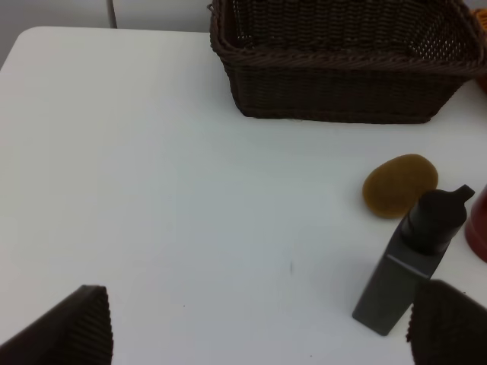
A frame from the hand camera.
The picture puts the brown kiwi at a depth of 48.2 cm.
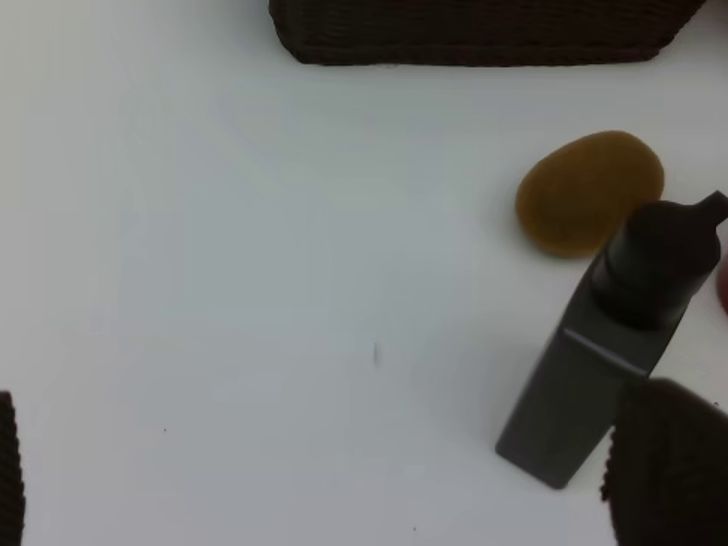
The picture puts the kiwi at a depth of 48.2 cm.
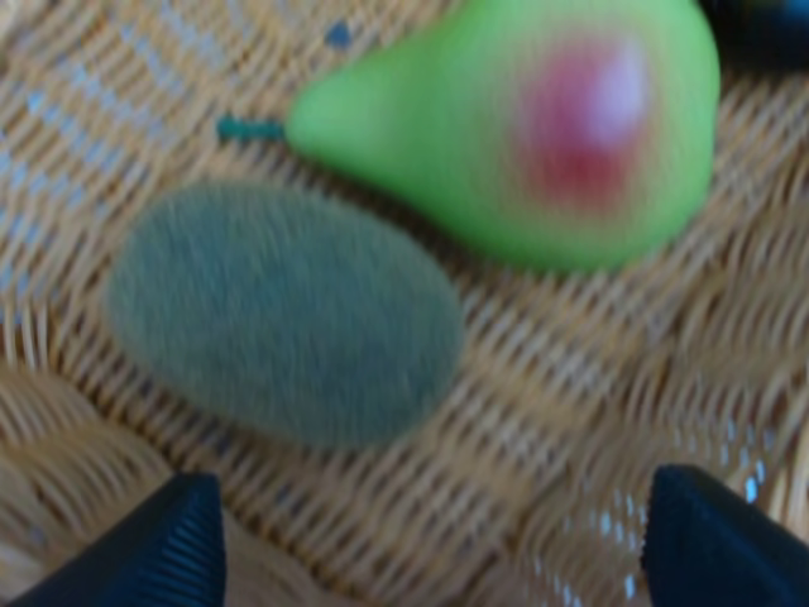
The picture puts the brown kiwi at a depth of 14.7 cm.
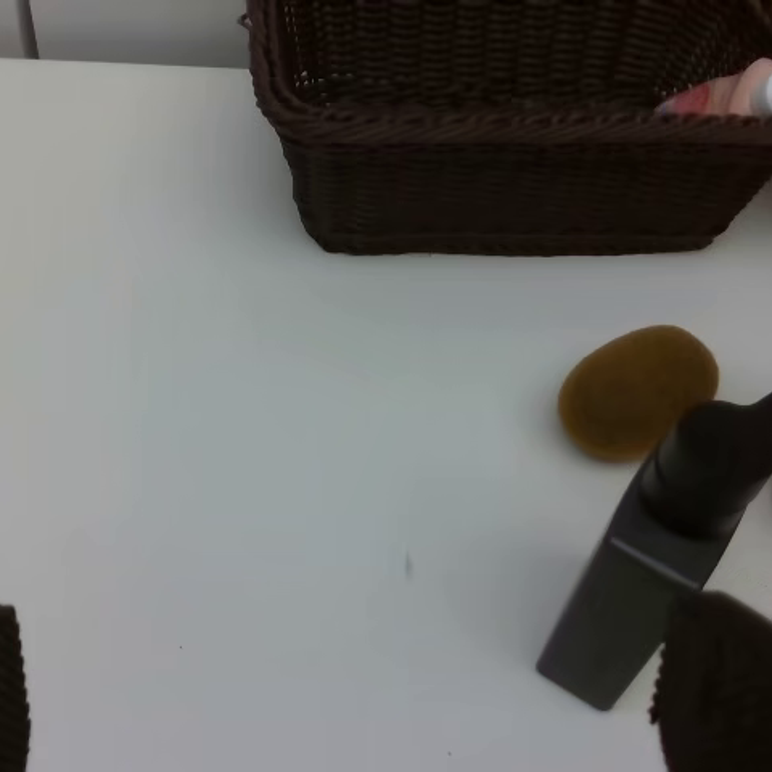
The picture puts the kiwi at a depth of 48.0 cm.
